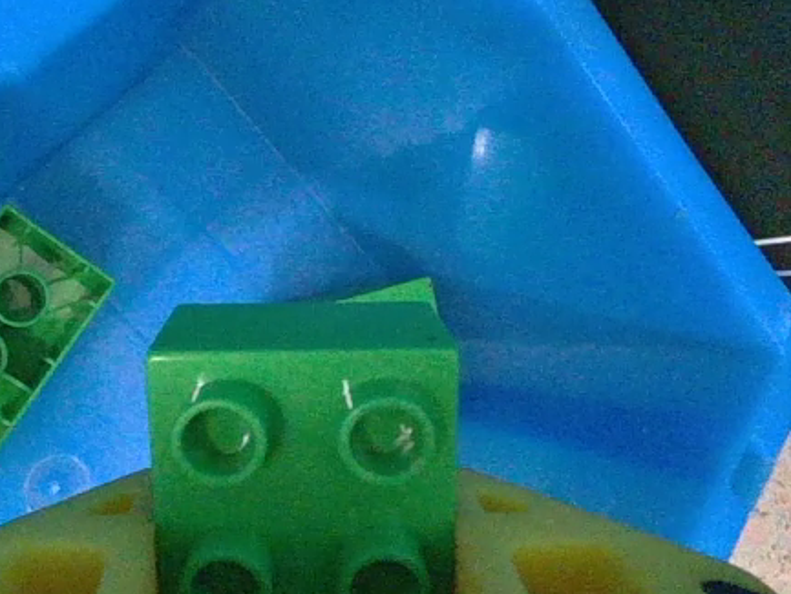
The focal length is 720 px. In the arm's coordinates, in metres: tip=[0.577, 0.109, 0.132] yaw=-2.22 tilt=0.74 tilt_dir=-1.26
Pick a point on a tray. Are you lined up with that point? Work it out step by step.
Tray: at (587, 145)
Going straight down, the gripper lands at: (307, 507)
Offset right in the image ~ 0.060 m
Offset up in the image ~ 0.056 m
Image right, in the arm's axes = (cos(yaw), sin(yaw)) = (cos(-2.22), sin(-2.22)) = (-0.605, -0.797)
Image up, in the arm's axes = (-sin(yaw), cos(yaw)) = (0.797, -0.605)
Move = offset right * image right + offset up * image up = 0.060 * (-0.605, -0.797) + 0.056 * (0.797, -0.605) = (0.008, -0.082) m
Target = tip + move = (0.577, 0.109) + (0.008, -0.082) = (0.585, 0.027) m
Distance to move = sqrt(0.008**2 + (-0.082)**2) = 0.082 m
Lined up (within 0.02 m)? 0.082 >= 0.02, so no
